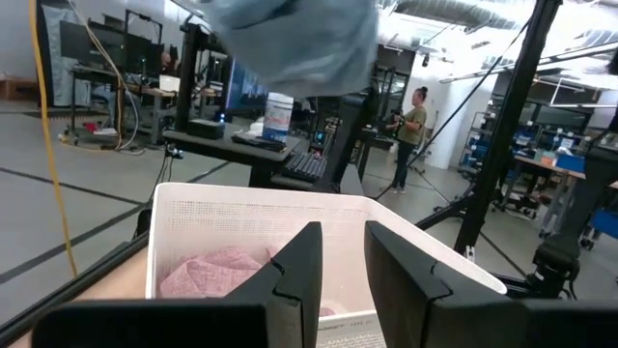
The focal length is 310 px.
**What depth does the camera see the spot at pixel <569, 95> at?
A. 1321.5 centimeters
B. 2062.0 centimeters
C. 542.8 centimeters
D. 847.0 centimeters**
C

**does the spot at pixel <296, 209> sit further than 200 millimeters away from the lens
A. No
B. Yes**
B

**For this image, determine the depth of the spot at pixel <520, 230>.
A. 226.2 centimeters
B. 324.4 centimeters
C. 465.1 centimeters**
C

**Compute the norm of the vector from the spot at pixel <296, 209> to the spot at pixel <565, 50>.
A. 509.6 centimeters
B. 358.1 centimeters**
A

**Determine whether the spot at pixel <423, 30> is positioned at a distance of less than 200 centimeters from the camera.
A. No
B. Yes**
A

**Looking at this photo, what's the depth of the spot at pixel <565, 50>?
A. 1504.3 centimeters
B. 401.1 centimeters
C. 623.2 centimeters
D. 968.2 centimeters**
B

